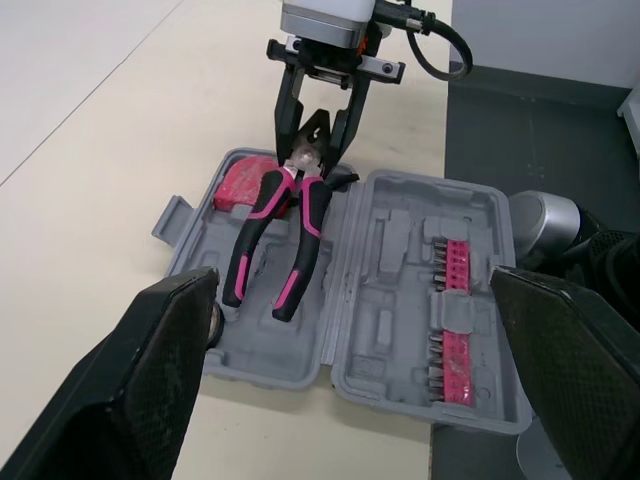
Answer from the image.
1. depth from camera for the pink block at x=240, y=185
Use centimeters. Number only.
32.7
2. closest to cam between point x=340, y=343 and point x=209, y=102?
point x=340, y=343
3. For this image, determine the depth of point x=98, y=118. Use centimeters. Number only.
41.0
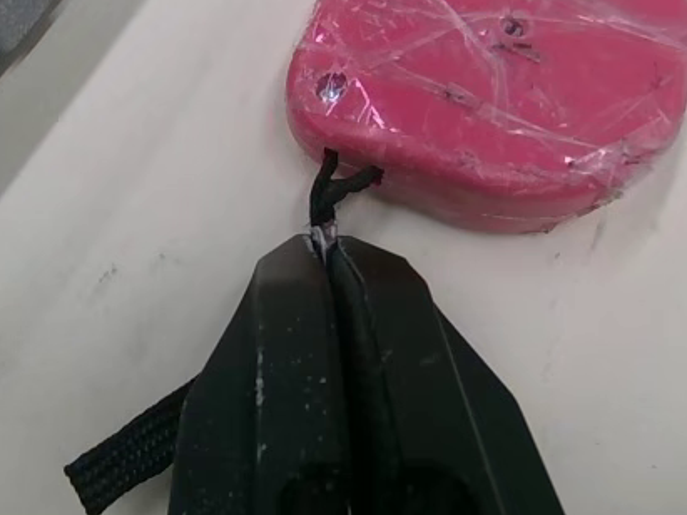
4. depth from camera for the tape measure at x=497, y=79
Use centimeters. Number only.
9.7
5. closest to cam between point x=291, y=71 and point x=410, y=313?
point x=410, y=313
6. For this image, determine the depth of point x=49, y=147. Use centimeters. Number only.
10.5
